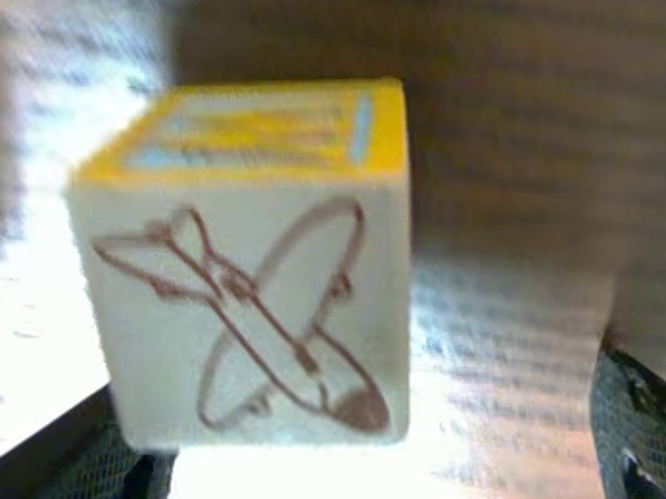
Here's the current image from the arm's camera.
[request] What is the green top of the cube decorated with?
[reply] The top is yellow, not green, with light blue markings
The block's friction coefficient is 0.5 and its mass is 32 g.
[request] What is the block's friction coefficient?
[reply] 0.5
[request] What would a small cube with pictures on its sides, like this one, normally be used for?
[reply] Playing, stacking and learning
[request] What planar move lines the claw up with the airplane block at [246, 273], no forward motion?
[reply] I'd say 1.1 cm to the left and 4.1 cm up.
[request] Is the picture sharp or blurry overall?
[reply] Somewhat blurry
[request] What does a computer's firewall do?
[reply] Blocks unwanted network traffic
